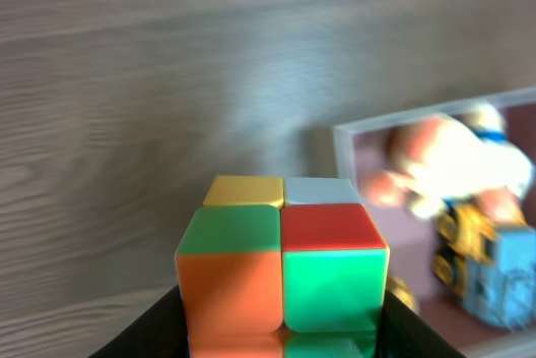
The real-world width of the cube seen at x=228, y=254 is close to 0.02 m.
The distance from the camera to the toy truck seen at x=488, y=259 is 0.26 m.
